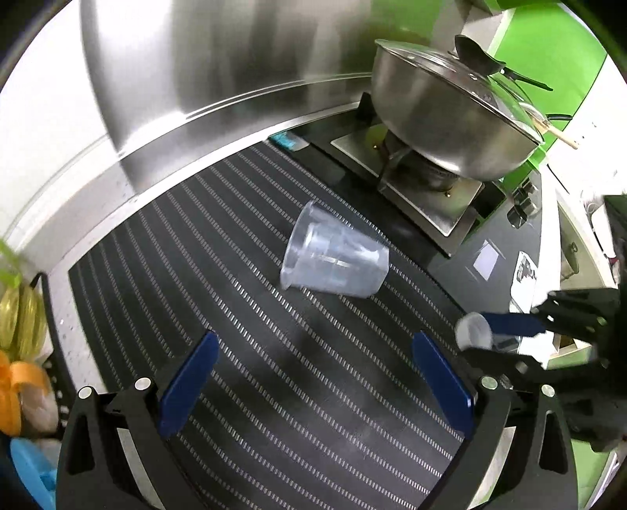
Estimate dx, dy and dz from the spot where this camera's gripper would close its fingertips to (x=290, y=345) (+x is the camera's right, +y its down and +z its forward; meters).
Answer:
(-0.019, 0.027, 0.050)

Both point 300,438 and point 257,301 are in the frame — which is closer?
point 300,438

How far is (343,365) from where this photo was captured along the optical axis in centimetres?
17.9

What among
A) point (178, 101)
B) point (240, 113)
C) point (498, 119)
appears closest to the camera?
point (498, 119)

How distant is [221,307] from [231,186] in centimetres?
13.6

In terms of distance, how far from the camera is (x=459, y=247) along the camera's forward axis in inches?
9.74

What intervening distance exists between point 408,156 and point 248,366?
0.911ft

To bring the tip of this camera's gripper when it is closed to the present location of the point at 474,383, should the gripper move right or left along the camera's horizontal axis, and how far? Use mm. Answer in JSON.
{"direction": "right", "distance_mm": 57}

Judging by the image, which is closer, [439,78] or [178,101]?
[439,78]

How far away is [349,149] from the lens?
11.23 inches

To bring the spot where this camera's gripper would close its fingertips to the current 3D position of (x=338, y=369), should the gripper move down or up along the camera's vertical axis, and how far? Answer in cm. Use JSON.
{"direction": "down", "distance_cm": 4.6}

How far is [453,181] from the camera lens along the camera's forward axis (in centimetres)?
26.7

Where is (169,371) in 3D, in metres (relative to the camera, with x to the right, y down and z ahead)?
(-0.055, 0.040, 0.073)

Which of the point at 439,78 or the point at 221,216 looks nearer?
the point at 439,78

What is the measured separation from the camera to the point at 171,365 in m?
0.076

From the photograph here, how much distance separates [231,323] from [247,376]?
0.144 ft

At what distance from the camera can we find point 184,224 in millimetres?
215

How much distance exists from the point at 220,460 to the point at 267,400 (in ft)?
0.216

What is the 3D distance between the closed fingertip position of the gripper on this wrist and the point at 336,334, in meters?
0.064

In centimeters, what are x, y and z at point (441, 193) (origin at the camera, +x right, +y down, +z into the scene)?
(16.6, -9.5, 27.6)

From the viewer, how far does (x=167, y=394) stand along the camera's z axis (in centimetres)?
6.1

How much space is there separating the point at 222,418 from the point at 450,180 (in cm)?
35.0

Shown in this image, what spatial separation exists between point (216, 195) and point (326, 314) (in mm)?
168

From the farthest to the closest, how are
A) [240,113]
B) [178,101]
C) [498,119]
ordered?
[240,113], [178,101], [498,119]

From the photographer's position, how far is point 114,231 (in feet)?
0.651

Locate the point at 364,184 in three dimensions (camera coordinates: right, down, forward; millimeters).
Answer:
(57, -95, 267)

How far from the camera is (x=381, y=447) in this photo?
150 mm
